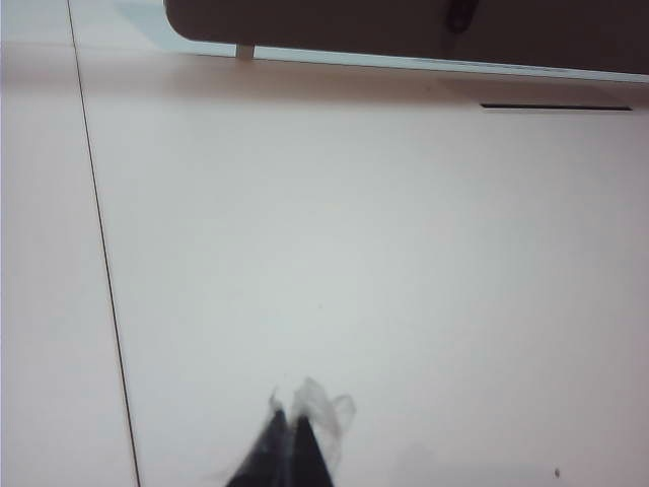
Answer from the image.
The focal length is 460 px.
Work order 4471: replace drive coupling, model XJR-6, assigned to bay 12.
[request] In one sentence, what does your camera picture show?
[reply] It shows a plain, pale surface with a thin dark line on the left, a large dark object along the top edge, and dark gripper tips at the bottom.
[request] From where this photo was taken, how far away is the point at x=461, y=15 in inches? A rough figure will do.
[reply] Depth: 27 in.
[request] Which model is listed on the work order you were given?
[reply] Model XJR-6
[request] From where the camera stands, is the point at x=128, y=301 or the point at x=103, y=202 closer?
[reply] The point at x=128, y=301 is in front.
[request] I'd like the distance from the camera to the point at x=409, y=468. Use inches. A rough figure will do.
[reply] It's roughly 9 in from the lens.
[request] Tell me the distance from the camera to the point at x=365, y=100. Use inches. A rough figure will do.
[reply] Approximately 24 in.
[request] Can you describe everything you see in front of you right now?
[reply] I see a mostly bare, pale surface with a thin dark line running down its left side and a short dark slot or strip near the upper right. A large dark panel-like object with a rounded corner runs across the top. At the bottom, the dark tips of my gripper are visible with a wispy, translucent greyish patch beside them, and there is a tiny dark speck at the lower right.
